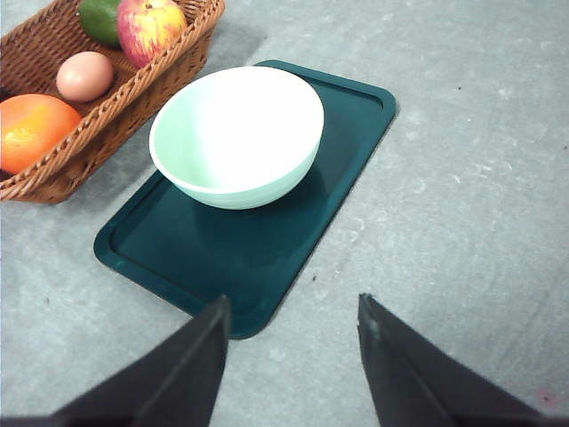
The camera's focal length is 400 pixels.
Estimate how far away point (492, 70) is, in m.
0.393
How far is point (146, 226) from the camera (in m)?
0.334
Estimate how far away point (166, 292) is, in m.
0.295
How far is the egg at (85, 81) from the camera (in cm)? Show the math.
Real size ≈ 4.8 cm
Opposite edges: (85, 52), (85, 101)
Size in pixels = 101 - 52 = 49 px
Distance = focal length * real size / size in pixels = 400 * 4.8 / 49 = 39.2 cm
